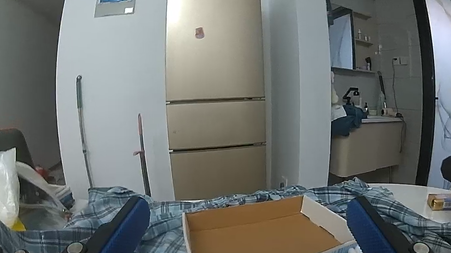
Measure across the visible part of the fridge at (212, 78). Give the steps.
Real span ≈ 51.6 cm
Edges: (165, 80), (263, 77)
Span in the image = √((263 − 165)² + (80 − 77)²) = 98 px
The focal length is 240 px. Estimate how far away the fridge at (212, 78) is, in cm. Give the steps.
Depth = focal length × real span / span in the image = 240 × 51.6 / 98 = 126.4 cm
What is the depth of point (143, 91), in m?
1.546
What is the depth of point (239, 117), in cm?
125.3
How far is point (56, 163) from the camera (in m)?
2.725
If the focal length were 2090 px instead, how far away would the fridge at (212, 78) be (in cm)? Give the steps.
Depth = focal length × real span / span in the image = 2090 × 51.6 / 98 = 1100.4 cm
